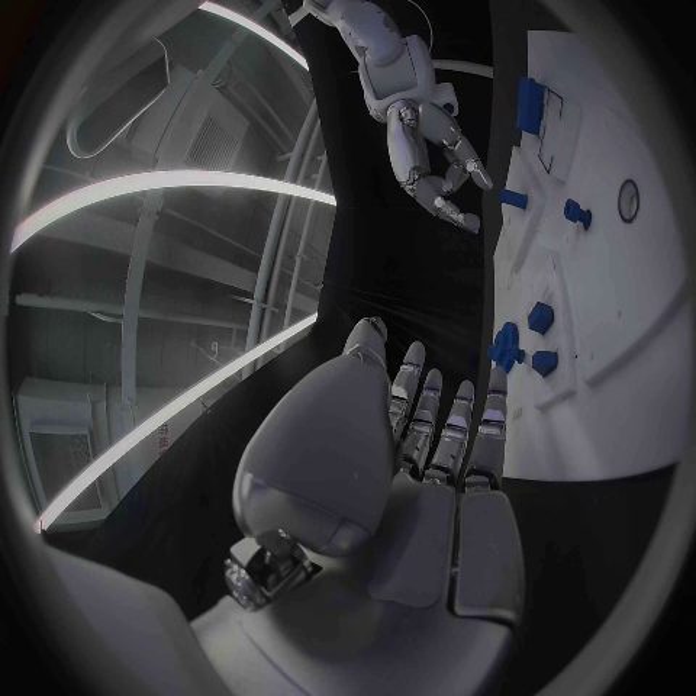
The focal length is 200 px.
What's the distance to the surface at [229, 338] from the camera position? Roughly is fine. 244 centimetres.
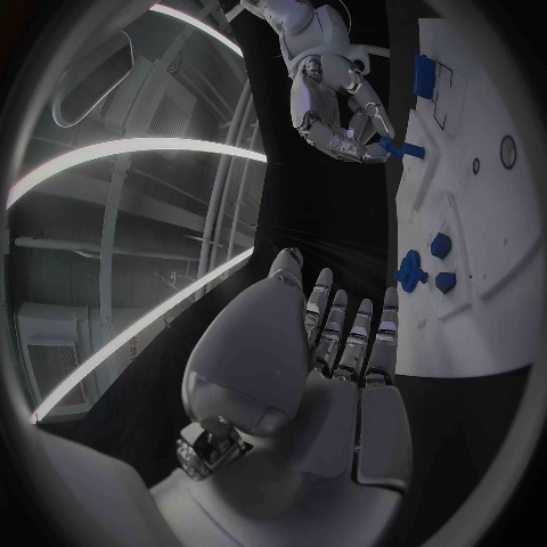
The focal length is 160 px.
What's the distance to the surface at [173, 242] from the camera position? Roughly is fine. 213 centimetres.
